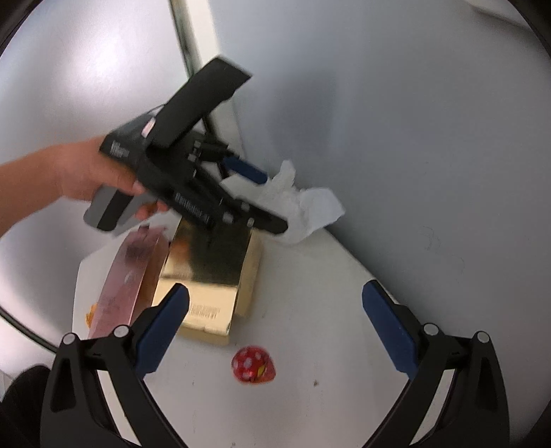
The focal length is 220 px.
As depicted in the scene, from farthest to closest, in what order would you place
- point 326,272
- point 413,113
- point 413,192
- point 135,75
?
point 135,75
point 326,272
point 413,192
point 413,113

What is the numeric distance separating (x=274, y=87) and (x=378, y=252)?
0.195 metres

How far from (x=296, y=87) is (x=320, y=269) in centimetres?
16.3

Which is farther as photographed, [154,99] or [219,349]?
[154,99]

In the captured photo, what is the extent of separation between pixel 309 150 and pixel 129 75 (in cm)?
31.0

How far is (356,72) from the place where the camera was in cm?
10.8

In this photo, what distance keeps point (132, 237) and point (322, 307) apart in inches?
7.66

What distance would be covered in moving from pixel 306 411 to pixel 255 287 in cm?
10.7

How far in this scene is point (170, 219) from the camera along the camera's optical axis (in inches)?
10.70

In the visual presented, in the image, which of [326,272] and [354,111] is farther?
[326,272]

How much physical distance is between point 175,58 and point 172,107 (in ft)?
0.852

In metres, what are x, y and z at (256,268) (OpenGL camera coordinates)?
(-0.016, -0.038, -0.181)

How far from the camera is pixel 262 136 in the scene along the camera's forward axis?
0.284m

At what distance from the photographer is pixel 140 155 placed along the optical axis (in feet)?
0.358

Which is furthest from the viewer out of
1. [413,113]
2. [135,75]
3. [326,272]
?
[135,75]

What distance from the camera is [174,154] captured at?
0.412 ft

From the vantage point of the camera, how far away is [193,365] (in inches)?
5.23

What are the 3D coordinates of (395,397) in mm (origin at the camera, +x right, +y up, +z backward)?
(80, -115, -93)

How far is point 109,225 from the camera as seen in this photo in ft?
0.517

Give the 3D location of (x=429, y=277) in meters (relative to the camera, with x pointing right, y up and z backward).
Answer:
(0.117, -0.040, -0.131)

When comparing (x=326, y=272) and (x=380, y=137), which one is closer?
(x=380, y=137)

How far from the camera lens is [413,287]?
15.2 cm

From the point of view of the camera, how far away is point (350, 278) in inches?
6.50
